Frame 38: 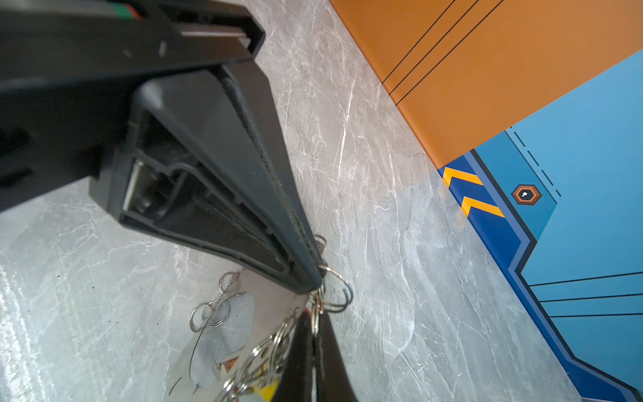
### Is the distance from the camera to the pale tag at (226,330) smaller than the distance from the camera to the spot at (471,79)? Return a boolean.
true

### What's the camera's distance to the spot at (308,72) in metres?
approximately 0.462 m

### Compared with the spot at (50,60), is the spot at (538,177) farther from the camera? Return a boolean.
true

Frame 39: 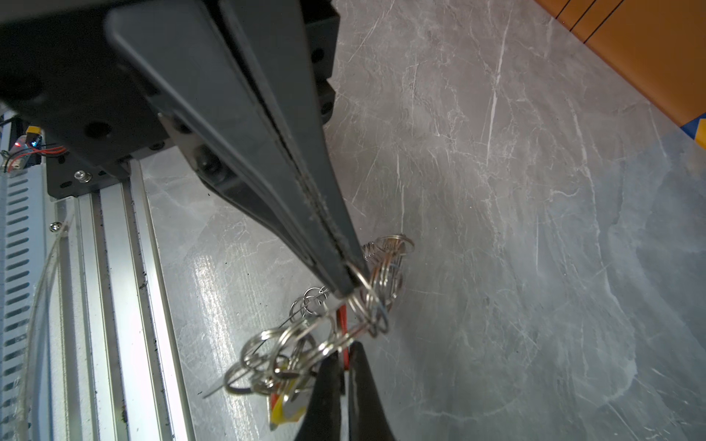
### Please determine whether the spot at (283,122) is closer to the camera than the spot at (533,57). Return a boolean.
true

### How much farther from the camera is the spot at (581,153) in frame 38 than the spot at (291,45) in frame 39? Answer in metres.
0.350 m

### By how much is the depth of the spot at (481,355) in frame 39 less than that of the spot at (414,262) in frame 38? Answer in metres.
0.161 m

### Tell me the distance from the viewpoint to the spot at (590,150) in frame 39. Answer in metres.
approximately 0.337 m

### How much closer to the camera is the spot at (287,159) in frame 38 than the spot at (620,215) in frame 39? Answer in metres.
0.216 m

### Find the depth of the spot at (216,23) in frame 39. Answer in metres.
approximately 0.064 m

